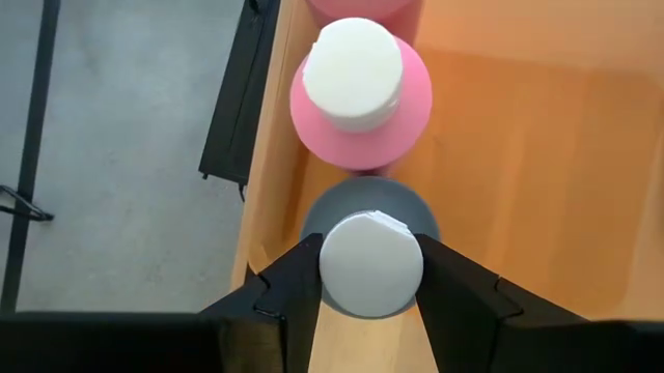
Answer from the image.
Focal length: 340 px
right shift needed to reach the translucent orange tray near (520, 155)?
yes
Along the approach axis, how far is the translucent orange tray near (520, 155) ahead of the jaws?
The translucent orange tray near (520, 155) is 5.0 in ahead.
